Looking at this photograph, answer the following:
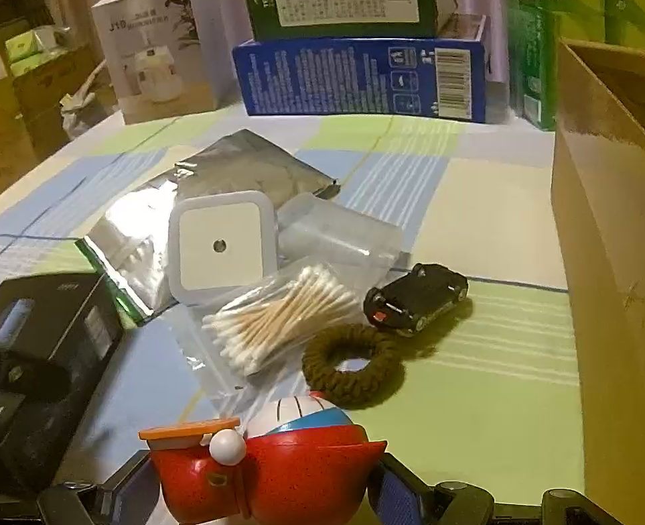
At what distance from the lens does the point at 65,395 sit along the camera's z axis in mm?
196

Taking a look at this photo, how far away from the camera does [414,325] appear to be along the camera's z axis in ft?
0.795

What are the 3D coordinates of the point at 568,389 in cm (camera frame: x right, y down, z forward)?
(12.2, 5.7, 21.9)

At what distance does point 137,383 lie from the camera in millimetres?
250

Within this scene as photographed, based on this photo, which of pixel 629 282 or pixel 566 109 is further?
pixel 566 109

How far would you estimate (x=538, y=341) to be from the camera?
0.249m

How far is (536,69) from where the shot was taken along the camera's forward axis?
18.10 inches

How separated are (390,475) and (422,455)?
0.097 metres

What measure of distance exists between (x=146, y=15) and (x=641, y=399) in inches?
24.90

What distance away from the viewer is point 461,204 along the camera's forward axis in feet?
1.212

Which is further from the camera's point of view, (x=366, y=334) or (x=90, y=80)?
(x=90, y=80)

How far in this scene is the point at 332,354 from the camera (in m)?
0.246

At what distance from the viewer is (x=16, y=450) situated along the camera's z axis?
0.571ft

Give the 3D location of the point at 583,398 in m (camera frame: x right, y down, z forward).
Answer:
(0.125, 0.059, 0.209)

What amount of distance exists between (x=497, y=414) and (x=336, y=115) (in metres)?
0.414

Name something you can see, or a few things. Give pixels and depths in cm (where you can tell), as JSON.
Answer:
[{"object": "black box", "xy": [54, 325], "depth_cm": 22.0}, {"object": "silver foil pouch", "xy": [197, 188]}, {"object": "brown hair tie", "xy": [353, 362]}, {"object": "white square container", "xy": [220, 248], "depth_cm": 28.6}, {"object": "small black toy car", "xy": [416, 297], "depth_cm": 25.7}]

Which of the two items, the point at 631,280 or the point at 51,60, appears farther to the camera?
the point at 51,60

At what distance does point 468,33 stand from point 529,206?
0.829 ft
